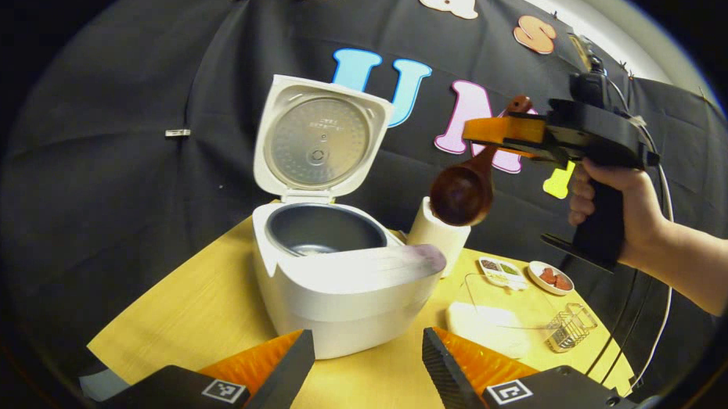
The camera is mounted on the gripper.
Measured from the camera, the farther of the point at (207,130) and the pale cylindrical holder at (439,235) is the point at (207,130).
Ranking the cooker at (333,278) and the point at (435,155) by depth, the farther comes out as the point at (435,155).
The actual distance between the cooker at (333,278) and the pale cylindrical holder at (439,235) is close to 38.7 cm.
Measured in 3D, the distance from the point at (161,262) to the point at (545,282) is 136.2 cm.
The distance from the camera to the point at (338,114) is 41.9 cm.
